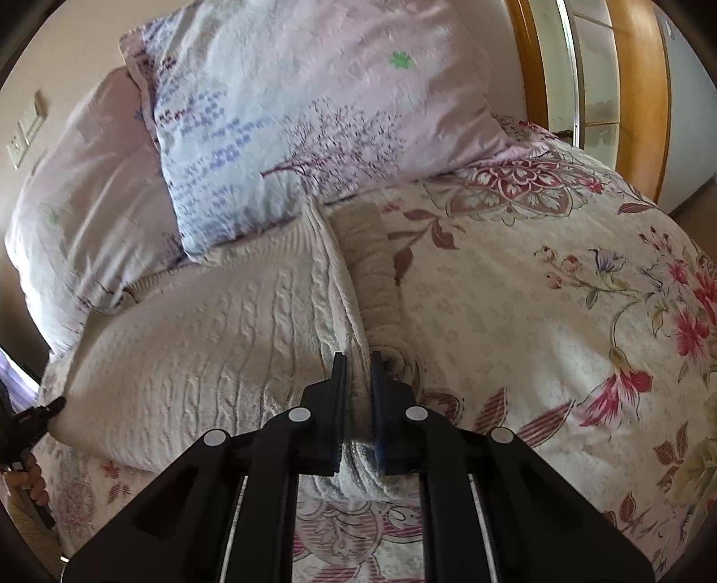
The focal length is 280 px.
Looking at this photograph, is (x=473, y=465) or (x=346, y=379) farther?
(x=346, y=379)

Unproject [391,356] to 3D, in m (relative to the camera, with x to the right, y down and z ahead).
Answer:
(0.016, 0.031, 0.131)

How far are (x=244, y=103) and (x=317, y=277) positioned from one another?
0.680 feet

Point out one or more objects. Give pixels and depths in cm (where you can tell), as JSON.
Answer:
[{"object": "bedspread", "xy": [560, 314], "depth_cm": 12.8}, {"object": "sweater", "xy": [215, 332], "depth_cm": 16.8}, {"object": "wall switch plate", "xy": [27, 130]}]

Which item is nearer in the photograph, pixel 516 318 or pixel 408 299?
pixel 516 318

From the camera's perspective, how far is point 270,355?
14.2 centimetres

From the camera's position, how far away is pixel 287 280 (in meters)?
0.184

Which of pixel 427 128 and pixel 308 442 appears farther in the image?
pixel 427 128

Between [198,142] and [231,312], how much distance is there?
20.5 centimetres

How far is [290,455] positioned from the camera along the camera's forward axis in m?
0.062

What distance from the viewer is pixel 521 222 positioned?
191 millimetres

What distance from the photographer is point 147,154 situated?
25.4cm

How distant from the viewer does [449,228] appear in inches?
8.27

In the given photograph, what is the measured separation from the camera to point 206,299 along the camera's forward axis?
0.676 feet

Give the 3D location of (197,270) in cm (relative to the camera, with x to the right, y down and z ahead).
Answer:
(-19.0, -2.6, 28.8)

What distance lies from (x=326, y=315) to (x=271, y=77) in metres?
0.242

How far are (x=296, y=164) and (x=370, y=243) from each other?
0.403 feet

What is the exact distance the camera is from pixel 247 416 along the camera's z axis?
118mm
